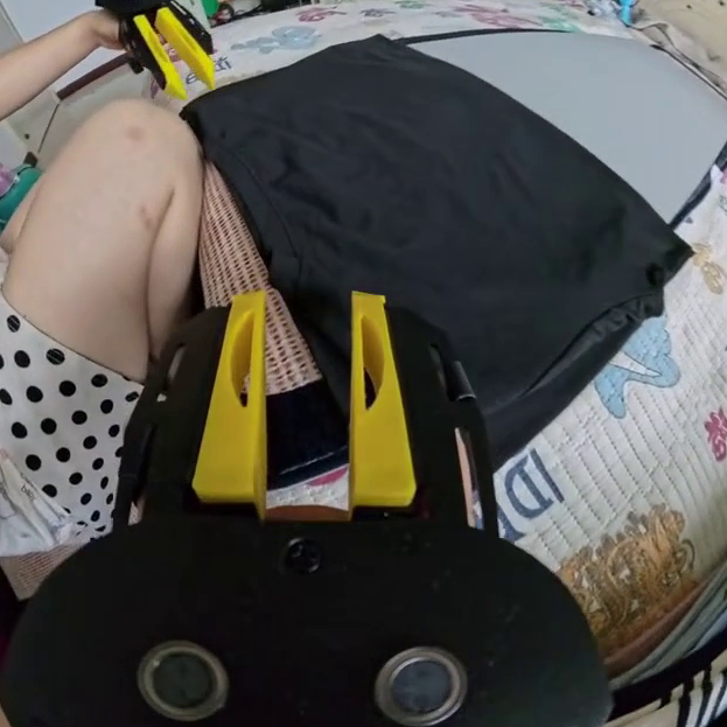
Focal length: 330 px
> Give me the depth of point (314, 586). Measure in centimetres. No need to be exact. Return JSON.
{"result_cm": 5}
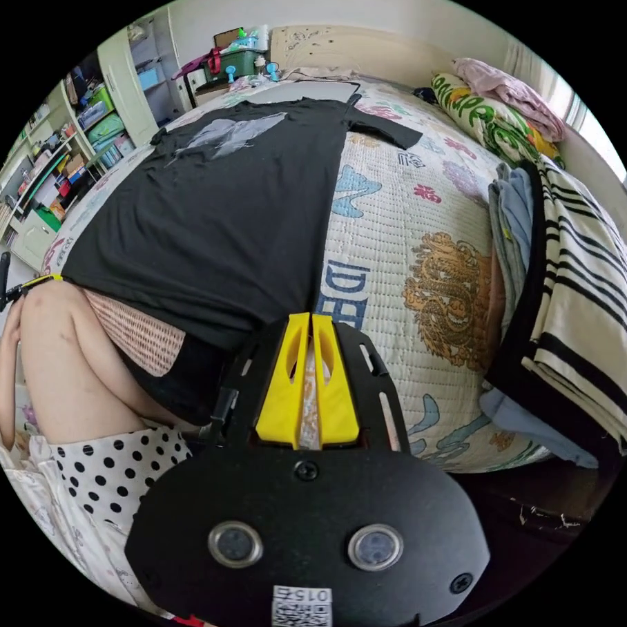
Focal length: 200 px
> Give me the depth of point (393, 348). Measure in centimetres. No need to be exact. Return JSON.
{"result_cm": 18}
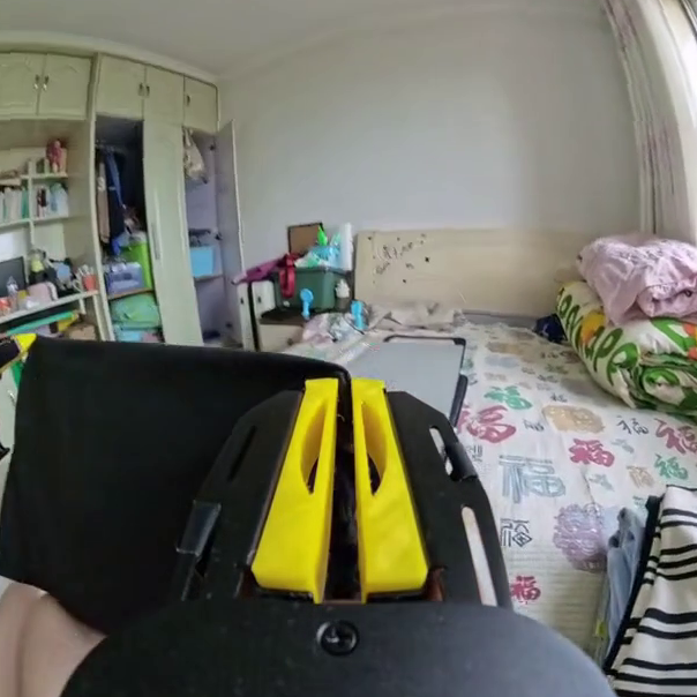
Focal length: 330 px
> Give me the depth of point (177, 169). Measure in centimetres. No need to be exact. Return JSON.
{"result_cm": 253}
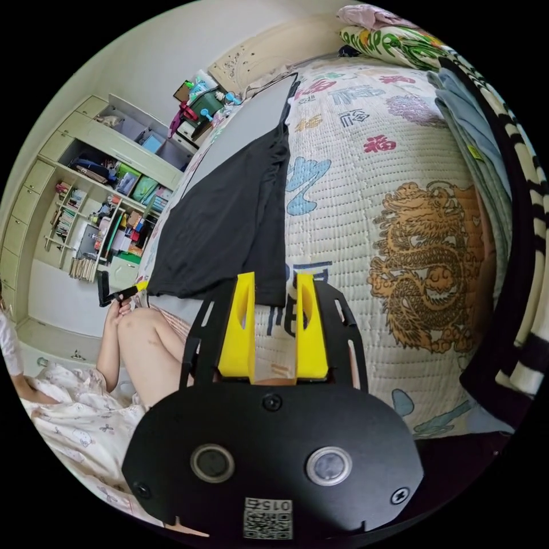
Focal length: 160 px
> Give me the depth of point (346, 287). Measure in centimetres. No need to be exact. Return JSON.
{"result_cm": 16}
